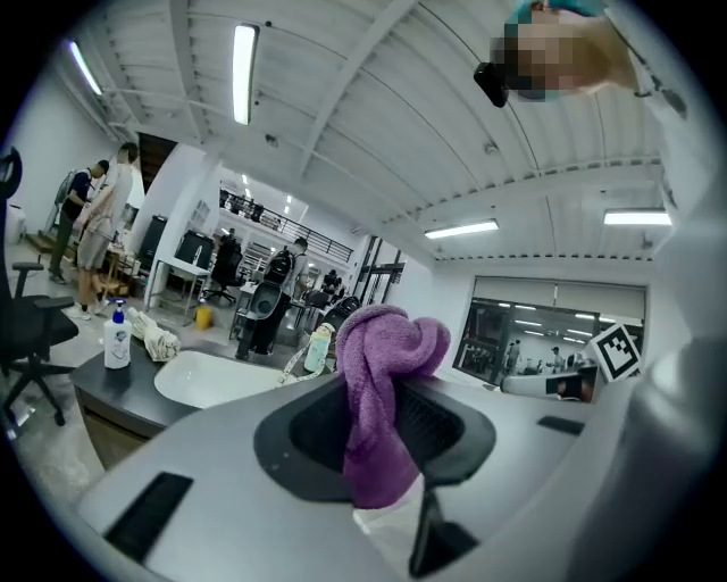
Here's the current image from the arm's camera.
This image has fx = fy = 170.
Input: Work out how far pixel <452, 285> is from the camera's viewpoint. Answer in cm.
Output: The camera's distance to pixel <452, 285> comes out to 387 cm.
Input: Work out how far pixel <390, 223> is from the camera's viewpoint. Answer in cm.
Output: The camera's distance to pixel <390, 223> comes out to 330 cm.
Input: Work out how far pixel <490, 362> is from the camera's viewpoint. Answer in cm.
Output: The camera's distance to pixel <490, 362> comes out to 294 cm.
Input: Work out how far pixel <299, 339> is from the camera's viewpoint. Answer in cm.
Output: The camera's distance to pixel <299, 339> comes out to 279 cm.
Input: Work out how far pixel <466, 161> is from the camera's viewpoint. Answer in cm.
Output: The camera's distance to pixel <466, 161> comes out to 143 cm.
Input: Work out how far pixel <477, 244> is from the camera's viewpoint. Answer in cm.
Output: The camera's distance to pixel <477, 244> comes out to 295 cm.
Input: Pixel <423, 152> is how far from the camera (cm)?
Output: Pixel <423, 152> appears at a camera distance of 155 cm.
